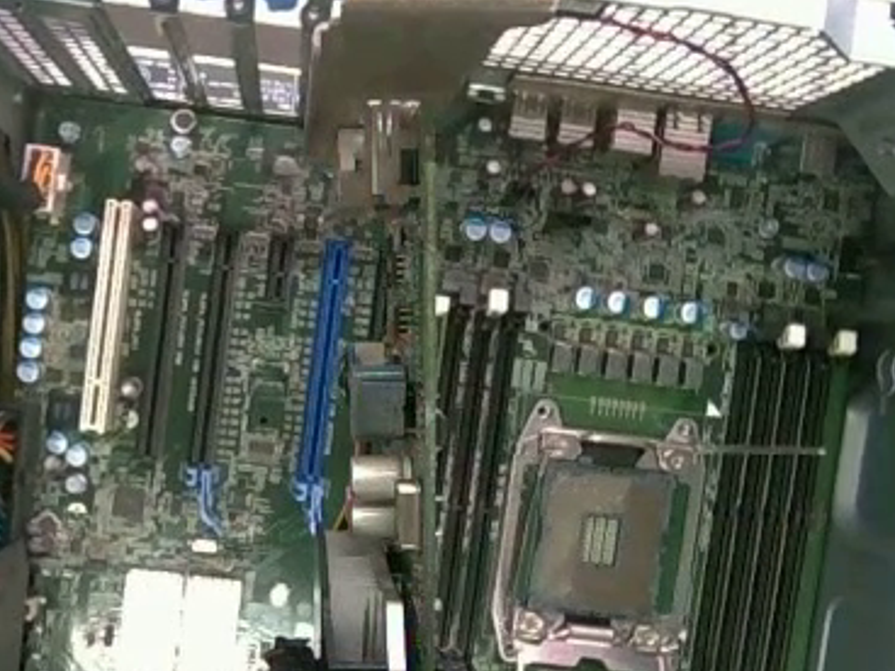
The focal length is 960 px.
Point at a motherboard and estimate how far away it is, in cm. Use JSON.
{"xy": [633, 334], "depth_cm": 36.7}
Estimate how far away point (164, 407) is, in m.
0.360
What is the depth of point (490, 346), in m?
0.364
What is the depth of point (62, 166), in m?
0.342
